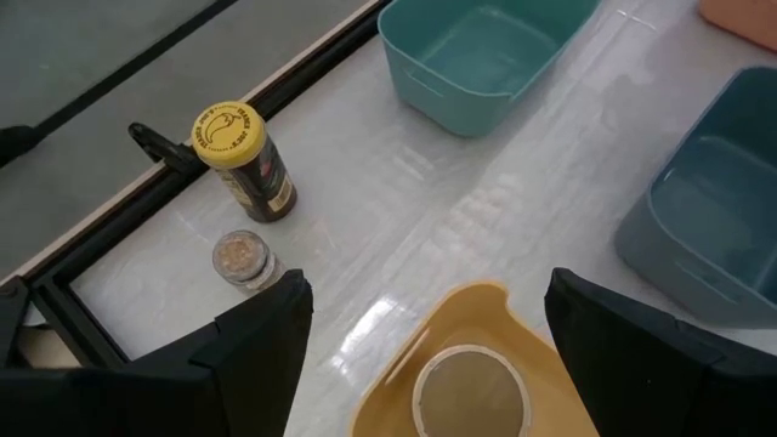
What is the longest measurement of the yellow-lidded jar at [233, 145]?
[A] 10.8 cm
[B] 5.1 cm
[A] 10.8 cm
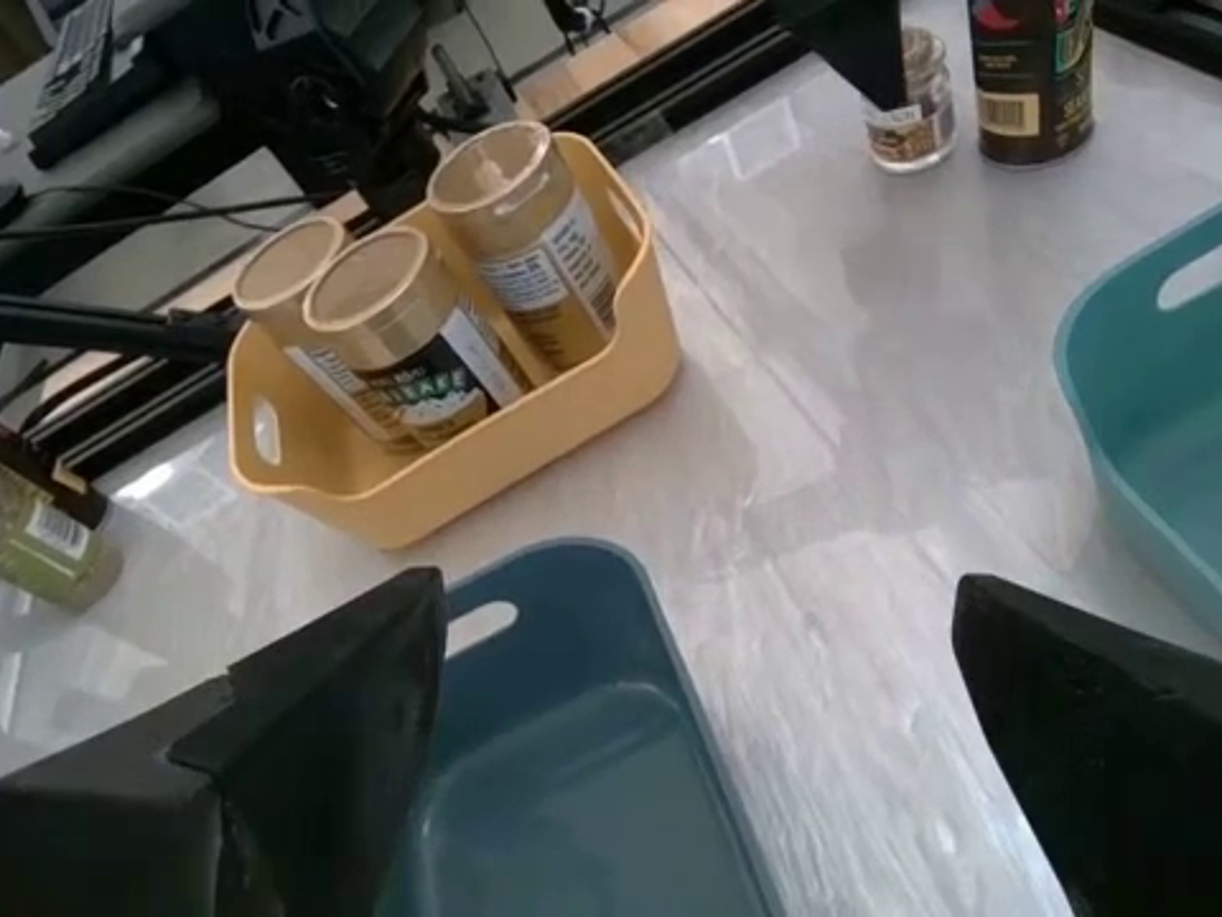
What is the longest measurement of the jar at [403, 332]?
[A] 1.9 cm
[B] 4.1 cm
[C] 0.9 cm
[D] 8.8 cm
[D] 8.8 cm
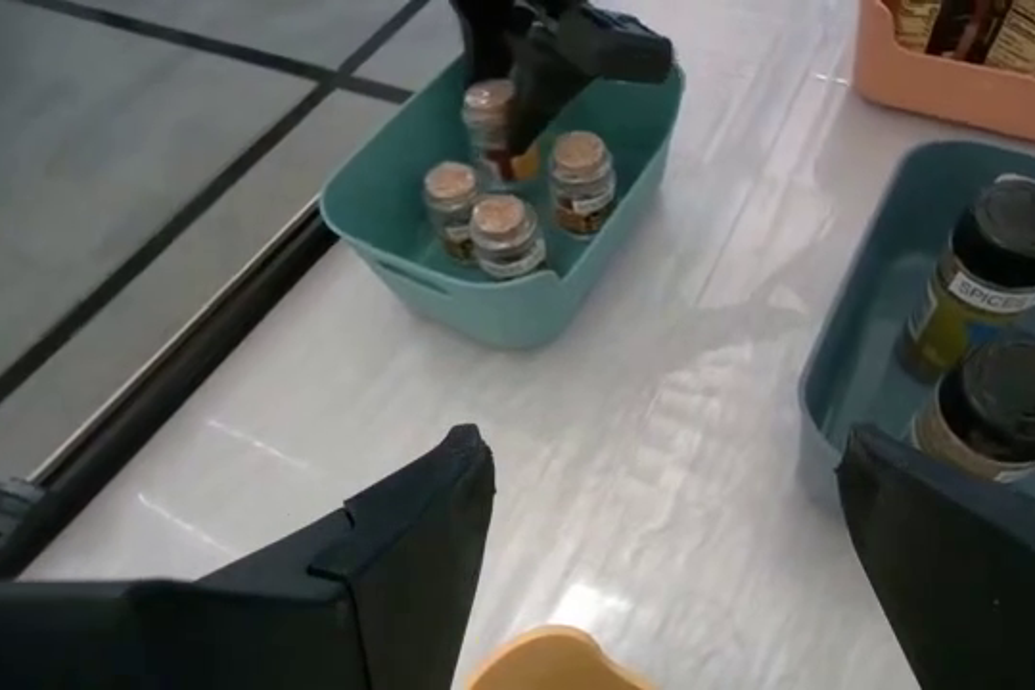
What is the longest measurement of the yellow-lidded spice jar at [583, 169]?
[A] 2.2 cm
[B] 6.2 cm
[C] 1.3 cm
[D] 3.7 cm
[B] 6.2 cm
